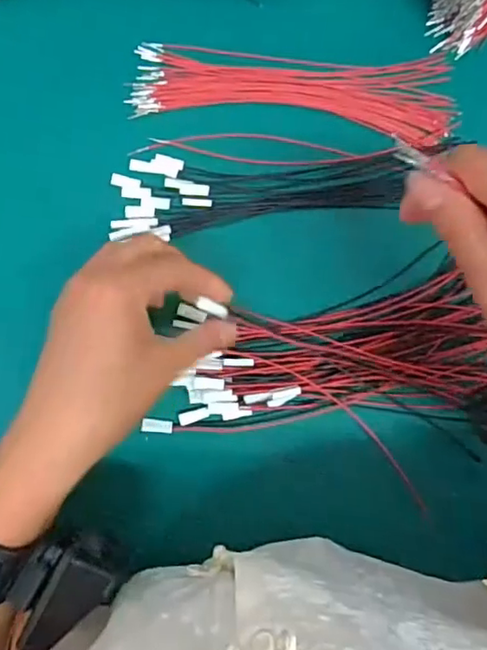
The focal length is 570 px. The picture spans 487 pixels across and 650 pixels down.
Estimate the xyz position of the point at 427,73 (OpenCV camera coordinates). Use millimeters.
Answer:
(131, -181, 404)

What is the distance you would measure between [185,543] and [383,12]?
15.35 inches

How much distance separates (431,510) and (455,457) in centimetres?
3.7

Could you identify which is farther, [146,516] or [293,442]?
[293,442]

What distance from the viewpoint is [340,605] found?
263 mm

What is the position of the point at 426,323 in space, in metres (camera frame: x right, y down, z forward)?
(0.120, -0.003, 0.392)

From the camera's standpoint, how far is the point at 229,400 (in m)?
0.368

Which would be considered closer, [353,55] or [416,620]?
[416,620]

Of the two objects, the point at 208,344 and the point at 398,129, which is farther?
the point at 398,129

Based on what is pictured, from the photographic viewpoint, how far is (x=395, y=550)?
1.270 feet

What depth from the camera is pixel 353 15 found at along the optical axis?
0.404 meters

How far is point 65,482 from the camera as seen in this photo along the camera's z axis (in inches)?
10.91

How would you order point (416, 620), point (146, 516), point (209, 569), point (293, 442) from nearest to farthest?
1. point (416, 620)
2. point (209, 569)
3. point (146, 516)
4. point (293, 442)

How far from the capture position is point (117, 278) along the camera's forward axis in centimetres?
29.2

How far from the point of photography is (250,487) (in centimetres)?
39.0

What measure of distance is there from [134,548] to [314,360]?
0.159 meters

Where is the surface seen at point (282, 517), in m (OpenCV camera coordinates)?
(0.024, 0.124, 0.390)

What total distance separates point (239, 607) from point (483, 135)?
47.5 centimetres

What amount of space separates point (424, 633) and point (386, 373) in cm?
16.8

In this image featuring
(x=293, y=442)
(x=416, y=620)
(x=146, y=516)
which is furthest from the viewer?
(x=293, y=442)

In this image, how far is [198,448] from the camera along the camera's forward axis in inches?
15.05

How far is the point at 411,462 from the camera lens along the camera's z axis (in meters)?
0.387

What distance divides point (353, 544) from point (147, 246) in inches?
9.19
